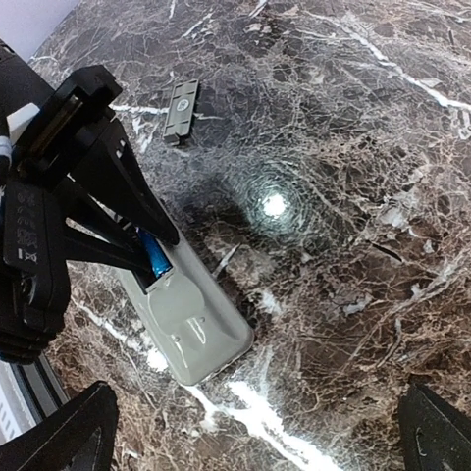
[request] Horizontal alignment with the small grey battery cover located at x=177, y=128 requires moving which way, left or right?
[reply] left
[request] Does the blue battery located at x=160, y=262 appear on the right-hand side relative to the gripper? Answer yes or no.
[reply] no
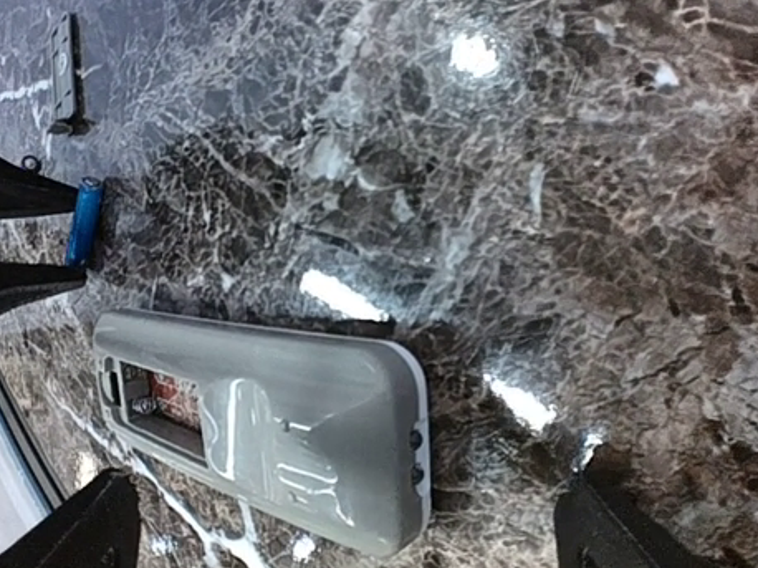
[request] Horizontal alignment with the battery located at x=90, y=194 requires moving which way, left or right?
[reply] left
